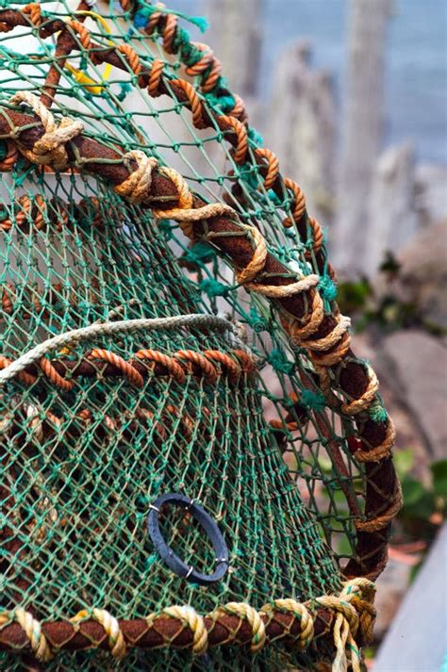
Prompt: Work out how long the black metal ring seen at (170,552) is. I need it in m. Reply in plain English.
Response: 0.09 metres or so.

